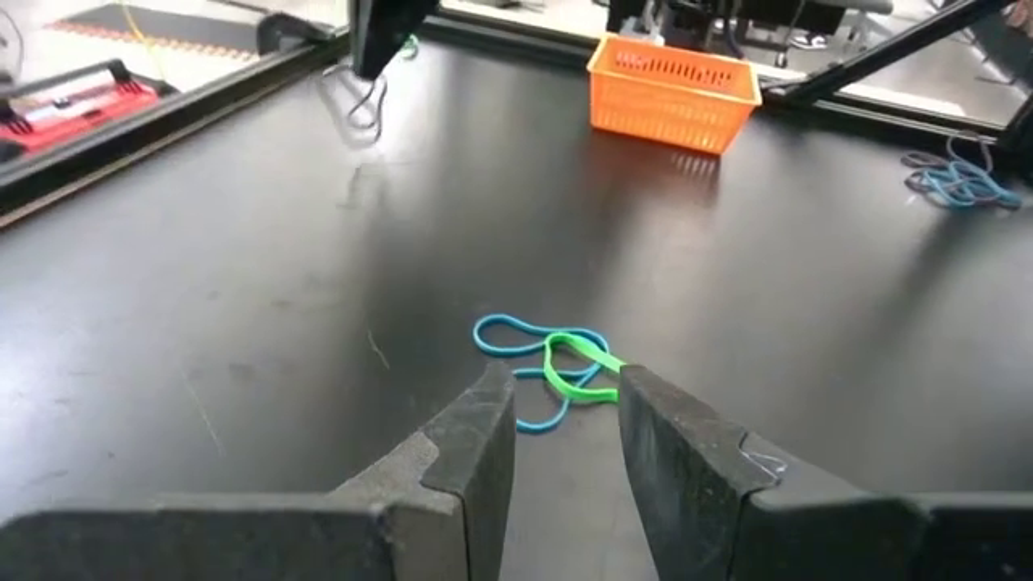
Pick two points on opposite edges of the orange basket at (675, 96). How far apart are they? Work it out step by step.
Physical size ≈ 13.7 cm
Edges: (591, 80), (751, 112)
Size in the image = √((751 − 591)² + (112 − 80)²) = 163 px
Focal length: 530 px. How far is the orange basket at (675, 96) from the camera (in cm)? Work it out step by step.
Depth = focal length × physical size ÷ size in the image = 530 × 13.7 ÷ 163 = 44.5 cm
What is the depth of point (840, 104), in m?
0.558
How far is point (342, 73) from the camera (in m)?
0.539
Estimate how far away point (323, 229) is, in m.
0.345
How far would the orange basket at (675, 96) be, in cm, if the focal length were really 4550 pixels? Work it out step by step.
Depth = focal length × physical size ÷ size in the image = 4550 × 13.7 ÷ 163 = 382.4 cm
